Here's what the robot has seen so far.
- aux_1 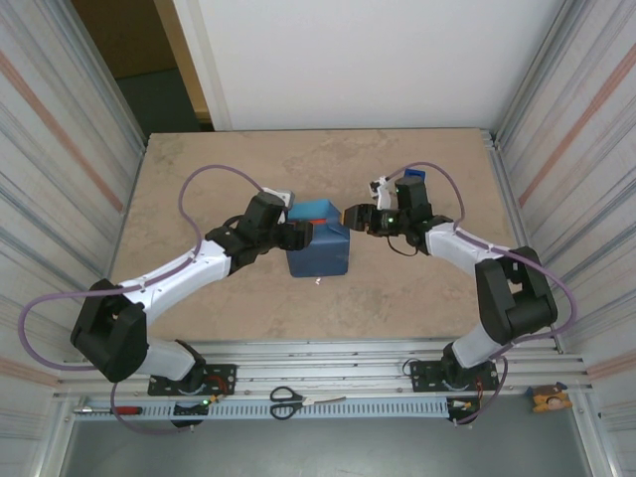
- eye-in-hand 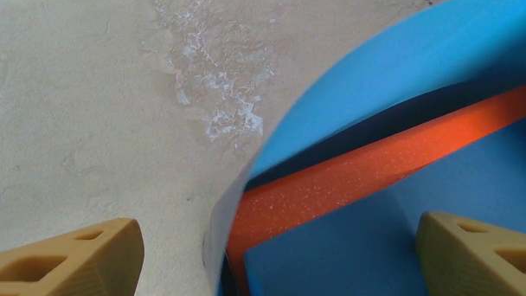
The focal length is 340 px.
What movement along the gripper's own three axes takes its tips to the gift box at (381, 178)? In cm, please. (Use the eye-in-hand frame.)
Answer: Right by 3.2 cm, up by 0.8 cm and forward by 1.3 cm
